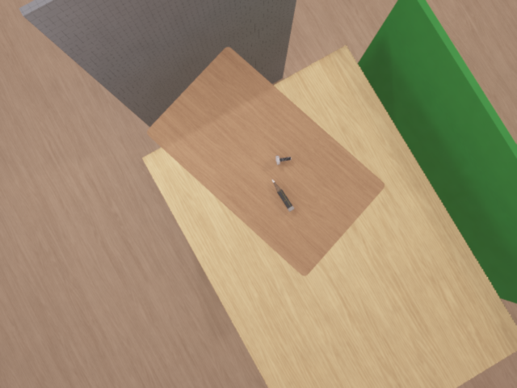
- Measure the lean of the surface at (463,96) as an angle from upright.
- 0°
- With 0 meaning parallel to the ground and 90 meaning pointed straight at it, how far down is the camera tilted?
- 86°
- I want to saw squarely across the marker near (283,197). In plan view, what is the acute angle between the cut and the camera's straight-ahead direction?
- 57°
